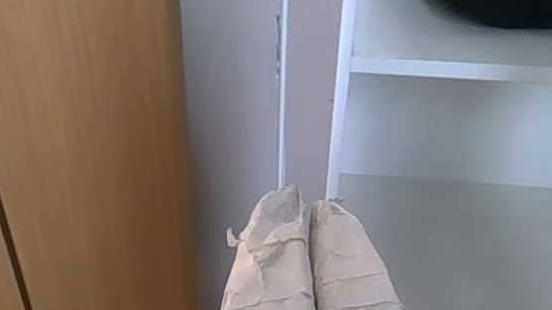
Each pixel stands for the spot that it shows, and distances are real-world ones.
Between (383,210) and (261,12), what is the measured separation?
2.507 ft

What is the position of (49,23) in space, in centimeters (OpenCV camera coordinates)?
(-15.2, -8.7, 43.8)

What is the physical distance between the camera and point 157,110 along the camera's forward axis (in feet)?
1.543

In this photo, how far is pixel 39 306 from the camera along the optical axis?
58.6 centimetres

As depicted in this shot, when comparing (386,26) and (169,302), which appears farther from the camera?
(386,26)

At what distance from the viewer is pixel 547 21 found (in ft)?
2.539

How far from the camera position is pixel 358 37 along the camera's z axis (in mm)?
784

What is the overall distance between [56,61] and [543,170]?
1.131 metres

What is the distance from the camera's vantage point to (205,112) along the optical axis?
0.635 meters

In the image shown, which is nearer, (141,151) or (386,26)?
(141,151)

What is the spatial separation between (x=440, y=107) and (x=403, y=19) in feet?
1.624

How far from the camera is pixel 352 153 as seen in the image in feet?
4.440

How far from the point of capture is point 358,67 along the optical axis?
741mm

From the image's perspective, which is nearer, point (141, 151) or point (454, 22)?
point (141, 151)

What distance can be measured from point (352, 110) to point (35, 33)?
3.006ft

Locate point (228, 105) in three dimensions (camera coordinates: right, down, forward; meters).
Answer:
(-0.047, -0.046, 0.631)

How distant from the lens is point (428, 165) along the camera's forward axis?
1.358 meters

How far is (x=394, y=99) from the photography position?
1291 mm

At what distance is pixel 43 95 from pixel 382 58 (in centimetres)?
39.5

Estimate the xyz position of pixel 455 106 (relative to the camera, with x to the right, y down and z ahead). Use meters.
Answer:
(0.343, -0.090, 1.287)

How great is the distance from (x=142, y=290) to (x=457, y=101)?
0.881m
